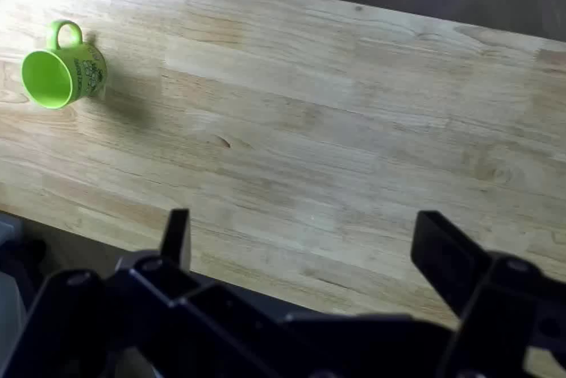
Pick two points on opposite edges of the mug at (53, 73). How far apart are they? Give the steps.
True span ≈ 11.7 cm
Edge pixels: (28, 94), (89, 44)
Span in the image = √((89 - 28)² + (94 - 44)²) = 79 px
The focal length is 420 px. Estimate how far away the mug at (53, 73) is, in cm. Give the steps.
Depth = focal length · true span / span in the image = 420 · 11.7 / 79 = 62.2 cm
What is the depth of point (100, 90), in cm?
68.9
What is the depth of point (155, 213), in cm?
77.0
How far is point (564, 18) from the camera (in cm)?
103.3
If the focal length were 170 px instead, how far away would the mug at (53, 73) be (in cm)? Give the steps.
Depth = focal length · true span / span in the image = 170 · 11.7 / 79 = 25.2 cm
